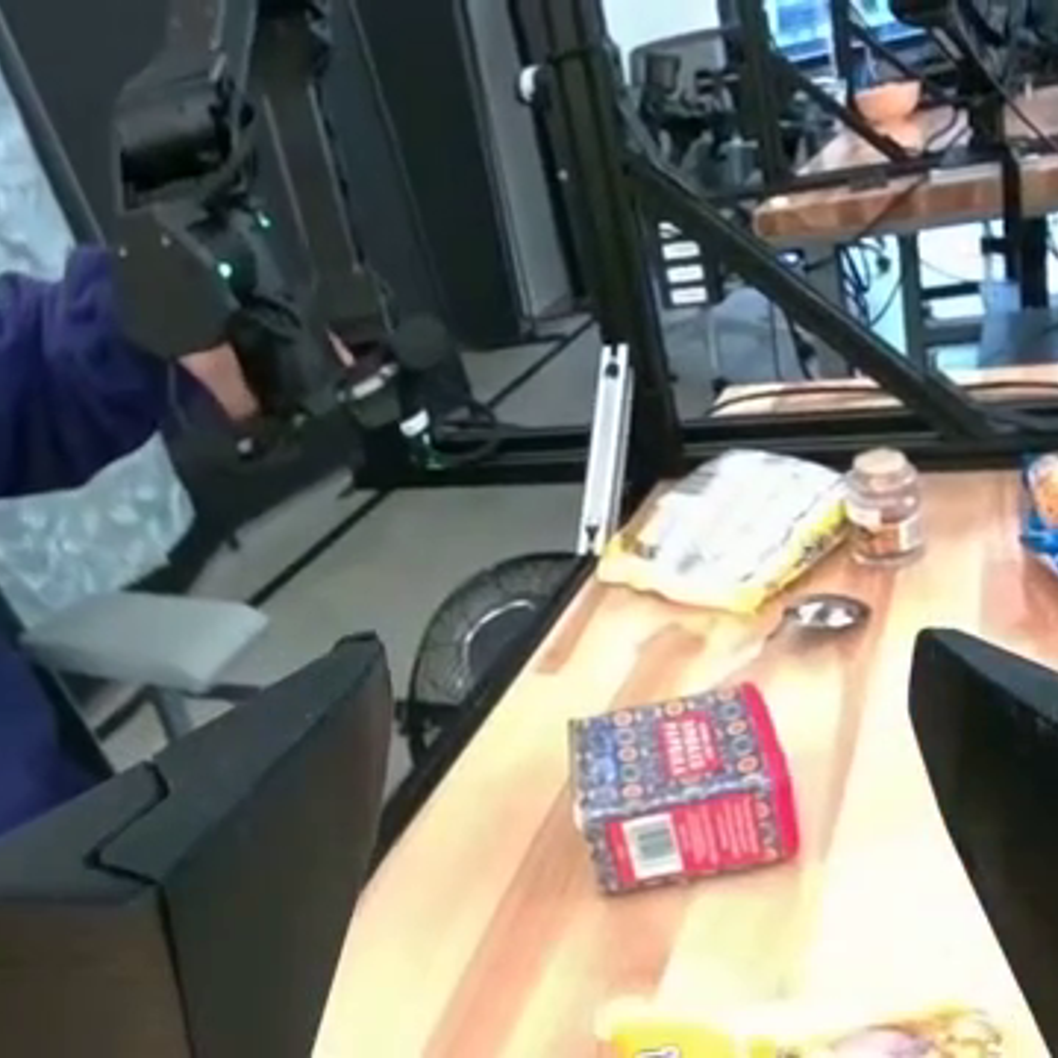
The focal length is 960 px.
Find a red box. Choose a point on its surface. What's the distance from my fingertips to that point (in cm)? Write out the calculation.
Where the fingertips would meet: pixel (672, 686), depth: about 10.9 cm
Red box: pixel (677, 792), depth: about 35.4 cm
Forward = object depth - fingertip depth = 35.4 - 10.9 = 24.5 cm
Right of the fingertips: about 2.6 cm
Down from the fingertips: about 8.1 cm
Straight-line distance = sqrt(forward^2 + right^2 + down^2) = sqrt(24.5^2 + 2.6^2 + 8.1^2) = 25.9 cm
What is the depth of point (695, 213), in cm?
61.8
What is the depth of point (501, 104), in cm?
363.1
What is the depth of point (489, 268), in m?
3.734
